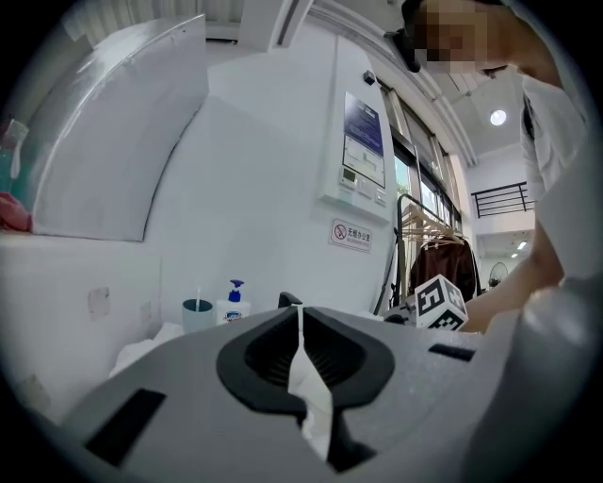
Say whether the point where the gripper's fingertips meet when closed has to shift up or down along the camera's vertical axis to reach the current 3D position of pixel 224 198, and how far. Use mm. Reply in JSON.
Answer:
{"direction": "up", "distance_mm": 189}

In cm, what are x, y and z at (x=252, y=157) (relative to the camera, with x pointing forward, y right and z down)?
(48.8, -18.3, -31.1)

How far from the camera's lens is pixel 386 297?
653 millimetres

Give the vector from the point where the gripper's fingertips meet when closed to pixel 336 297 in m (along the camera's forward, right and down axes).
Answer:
(0.482, 0.157, 0.212)

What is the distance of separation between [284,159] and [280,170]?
2.14 inches

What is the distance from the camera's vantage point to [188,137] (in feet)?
1.292

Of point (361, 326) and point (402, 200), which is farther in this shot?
point (402, 200)

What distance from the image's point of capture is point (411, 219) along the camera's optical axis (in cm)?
79.0

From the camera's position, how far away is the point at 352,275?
24.89 inches

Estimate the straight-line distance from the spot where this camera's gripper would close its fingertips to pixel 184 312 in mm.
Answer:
344

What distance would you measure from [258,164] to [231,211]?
0.211m

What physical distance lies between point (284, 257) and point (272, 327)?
1.471 ft

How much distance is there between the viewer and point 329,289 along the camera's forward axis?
58.1cm

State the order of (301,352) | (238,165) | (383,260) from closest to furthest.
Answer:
(301,352) < (238,165) < (383,260)

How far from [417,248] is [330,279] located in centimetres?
115.2

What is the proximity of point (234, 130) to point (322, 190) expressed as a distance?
0.443 metres

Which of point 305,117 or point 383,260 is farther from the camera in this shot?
point 383,260

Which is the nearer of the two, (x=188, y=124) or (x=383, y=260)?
(x=188, y=124)

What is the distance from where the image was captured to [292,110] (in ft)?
1.864

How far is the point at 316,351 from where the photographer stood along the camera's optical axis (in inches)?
3.10

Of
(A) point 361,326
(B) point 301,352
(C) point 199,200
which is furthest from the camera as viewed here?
(C) point 199,200

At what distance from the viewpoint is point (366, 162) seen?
66.2 centimetres

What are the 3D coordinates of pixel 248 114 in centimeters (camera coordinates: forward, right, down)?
(48.6, -22.5, -54.2)

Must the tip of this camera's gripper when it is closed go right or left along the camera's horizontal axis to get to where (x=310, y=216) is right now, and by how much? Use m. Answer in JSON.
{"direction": "right", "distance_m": 0.035}

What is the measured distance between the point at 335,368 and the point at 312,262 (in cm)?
49.9

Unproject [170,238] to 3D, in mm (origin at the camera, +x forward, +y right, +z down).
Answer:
(369, -424, 1)

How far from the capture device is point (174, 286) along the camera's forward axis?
36.3 centimetres
